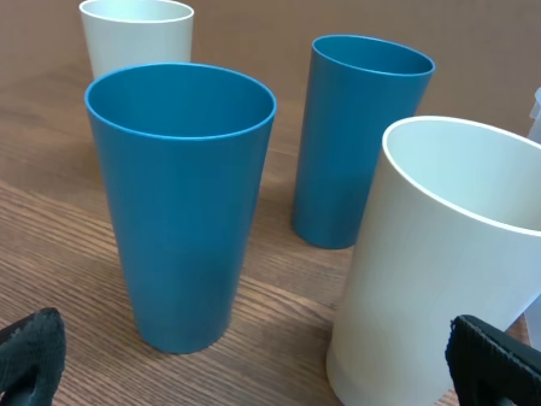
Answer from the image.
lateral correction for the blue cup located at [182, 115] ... left
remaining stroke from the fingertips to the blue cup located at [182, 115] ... 16.1 centimeters
